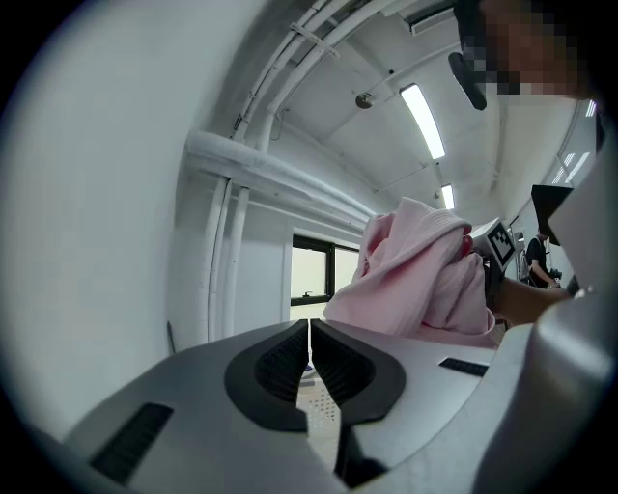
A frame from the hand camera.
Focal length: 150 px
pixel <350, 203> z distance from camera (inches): 59
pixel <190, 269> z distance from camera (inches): 39
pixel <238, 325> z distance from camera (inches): 46
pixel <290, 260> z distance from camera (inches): 63
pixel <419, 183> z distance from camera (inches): 109
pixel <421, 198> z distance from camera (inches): 131
